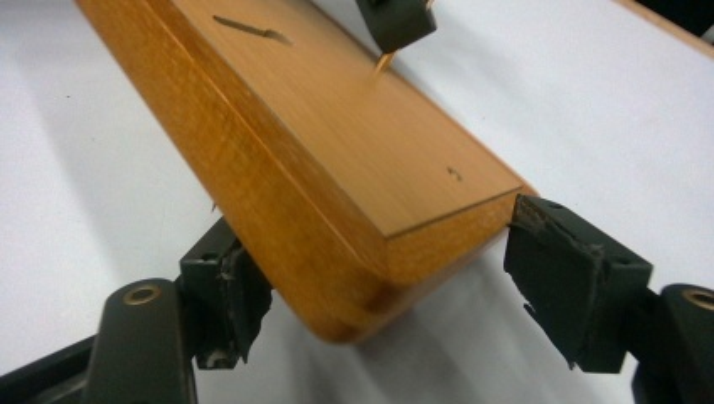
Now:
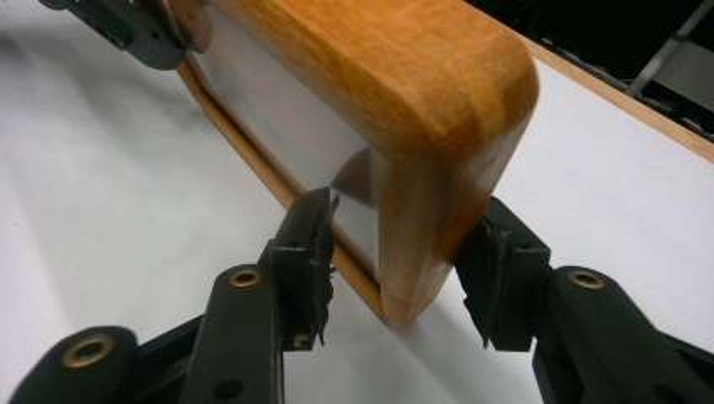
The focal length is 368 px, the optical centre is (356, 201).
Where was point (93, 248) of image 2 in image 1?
[167, 166]
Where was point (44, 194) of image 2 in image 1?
[116, 113]
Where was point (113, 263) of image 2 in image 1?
[187, 182]
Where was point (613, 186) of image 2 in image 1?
[698, 137]
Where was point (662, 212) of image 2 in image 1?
out of view
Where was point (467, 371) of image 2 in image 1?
hidden
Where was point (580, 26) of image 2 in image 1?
out of view
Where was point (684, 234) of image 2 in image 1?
out of view
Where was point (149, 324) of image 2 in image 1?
hidden
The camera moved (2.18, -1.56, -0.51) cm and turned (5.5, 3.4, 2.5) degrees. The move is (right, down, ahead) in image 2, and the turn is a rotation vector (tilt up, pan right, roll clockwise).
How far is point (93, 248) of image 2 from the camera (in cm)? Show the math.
In image 1: (167, 166)
Lens distortion: small
Corrected for the turn = (167, 166) rotated by (-5.5, -3.4, -2.5) degrees = (139, 210)
Disparity in x = 139 - 93 = 46 px
Pixels from centre = 139 - 356 = -217 px
Depth = (focal length * move right - pixels from centre * move ahead) / disparity = (368 * 2.18 - (-217) * (-0.51)) / 46 = (802.24 - 110.67) / 46 = 691.57 / 46 = 15.0 cm
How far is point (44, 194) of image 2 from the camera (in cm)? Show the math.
In image 1: (116, 113)
Lens distortion: small
Corrected for the turn = (116, 113) rotated by (-5.5, -3.4, -2.5) degrees = (85, 158)
Disparity in x = 85 - 44 = 41 px
Pixels from centre = 85 - 356 = -271 px
Depth = (focal length * move right - pixels from centre * move ahead) / disparity = (368 * 2.18 - (-271) * (-0.51)) / 41 = (802.24 - 138.21) / 41 = 664.03 / 41 = 16.2 cm
